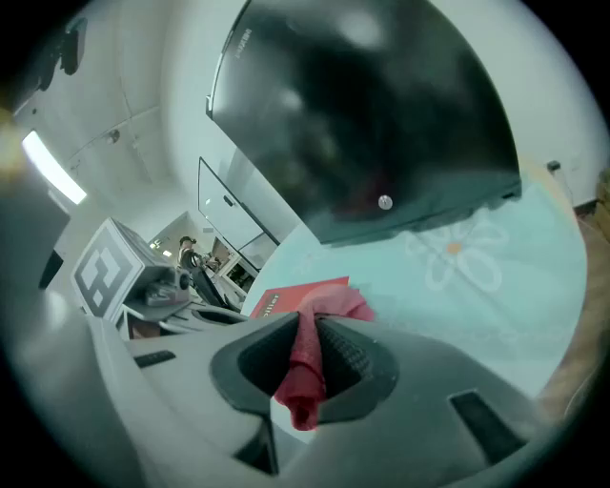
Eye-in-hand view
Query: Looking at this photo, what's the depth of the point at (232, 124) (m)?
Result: Somewhere near 0.228 m.
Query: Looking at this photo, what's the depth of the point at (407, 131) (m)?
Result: Somewhere near 0.116 m.
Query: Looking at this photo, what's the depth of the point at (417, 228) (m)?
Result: Somewhere near 0.192 m.
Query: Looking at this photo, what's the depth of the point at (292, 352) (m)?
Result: Somewhere near 0.090 m.
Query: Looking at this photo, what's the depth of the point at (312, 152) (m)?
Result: Somewhere near 0.201 m.
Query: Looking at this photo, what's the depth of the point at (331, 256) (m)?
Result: Somewhere near 0.338 m.
